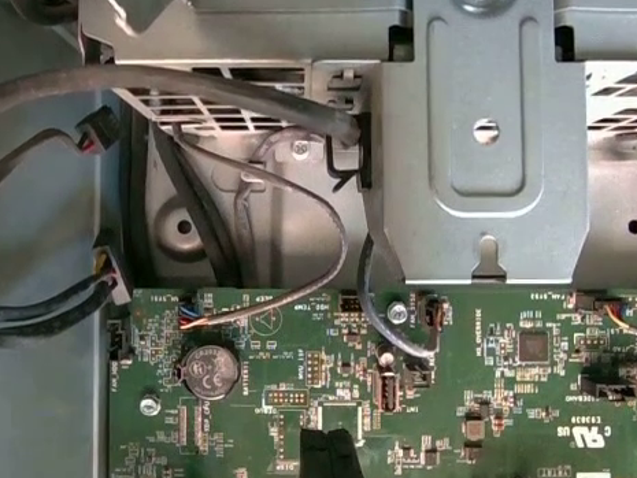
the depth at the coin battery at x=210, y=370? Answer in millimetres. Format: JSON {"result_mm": 201}
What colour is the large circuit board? Green
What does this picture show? It shows the inside of an electronics chassis, with a green circuit board, grey metal parts and several loose cables, and a dark gripper tip at the bottom edge.
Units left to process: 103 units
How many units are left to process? 103 units
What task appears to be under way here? A gripper seems to be working on the inside of an opened computer or similar device.
